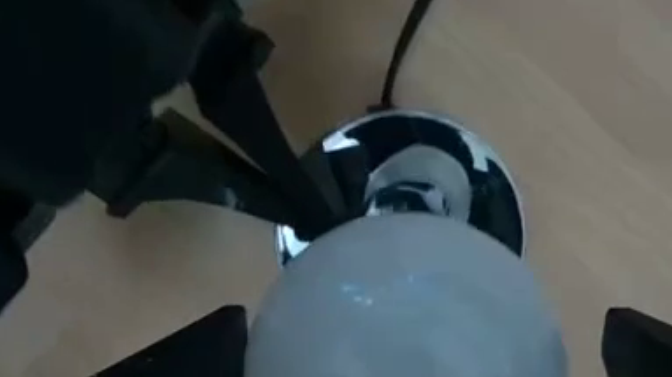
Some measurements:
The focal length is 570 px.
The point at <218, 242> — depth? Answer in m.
roughly 0.251 m
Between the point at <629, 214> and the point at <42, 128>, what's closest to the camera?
the point at <42, 128>
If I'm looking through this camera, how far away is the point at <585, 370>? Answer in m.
roughly 0.234 m
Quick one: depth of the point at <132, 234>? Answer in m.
roughly 0.257 m
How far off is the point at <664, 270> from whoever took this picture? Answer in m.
roughly 0.227 m
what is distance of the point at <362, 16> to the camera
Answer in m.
roughly 0.234 m
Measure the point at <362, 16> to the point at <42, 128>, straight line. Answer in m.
roughly 0.150 m
